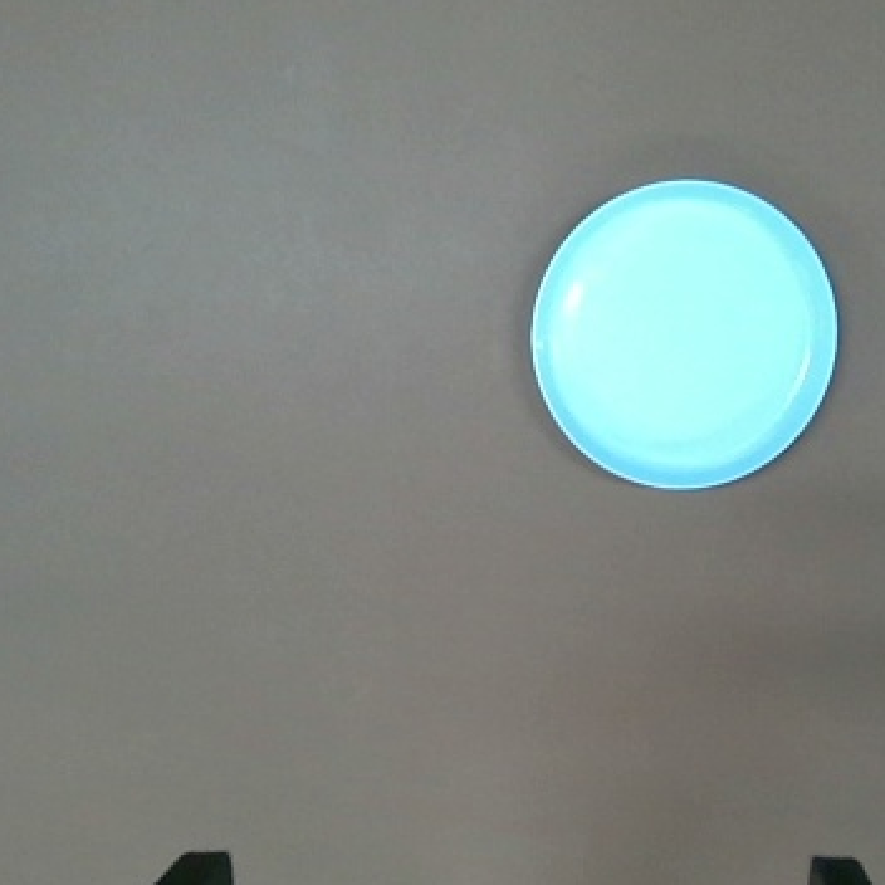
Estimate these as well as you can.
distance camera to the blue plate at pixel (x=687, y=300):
60.3 cm.
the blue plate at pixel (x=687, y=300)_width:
18.5 cm.
